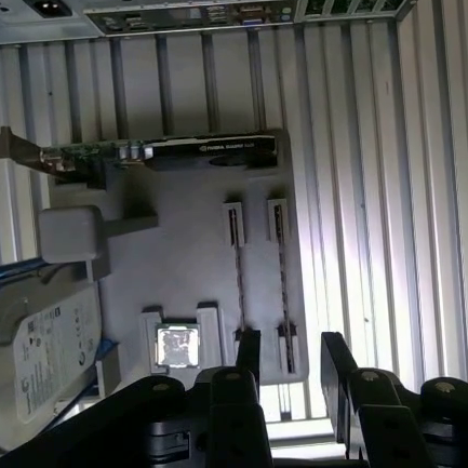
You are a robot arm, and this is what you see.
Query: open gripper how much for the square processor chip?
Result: That'd be about 35 millimetres.
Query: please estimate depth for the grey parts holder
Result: About 359 millimetres.
